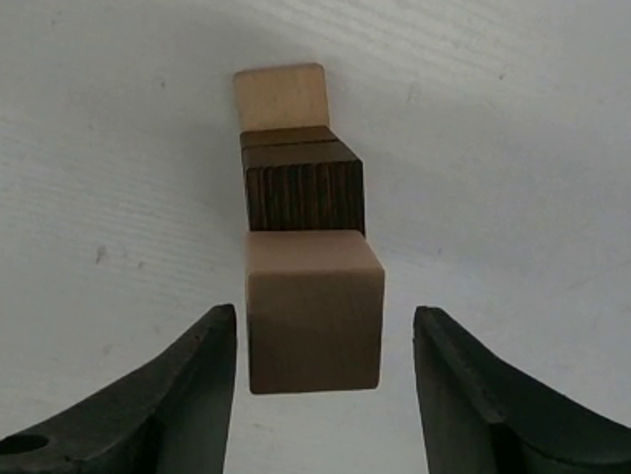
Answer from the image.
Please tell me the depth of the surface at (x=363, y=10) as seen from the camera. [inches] 8.8 inches
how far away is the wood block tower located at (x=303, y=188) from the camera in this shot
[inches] 6.5 inches
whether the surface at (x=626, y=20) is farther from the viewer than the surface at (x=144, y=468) Yep
